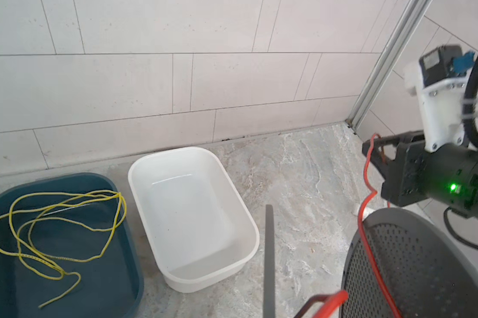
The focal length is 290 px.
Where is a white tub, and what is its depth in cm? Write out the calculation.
Position in the image: (199, 225)
Opposite edges: (147, 234), (237, 192)
Size in the image = sqrt((237 - 147)^2 + (234 - 192)^2) = 99 px
True size: about 16.8 cm
Distance from the camera = focal length * true size / size in the image = 290 * 16.8 / 99 = 49.2 cm
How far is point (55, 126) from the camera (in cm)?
50.3
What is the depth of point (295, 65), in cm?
66.2
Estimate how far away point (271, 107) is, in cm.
72.3
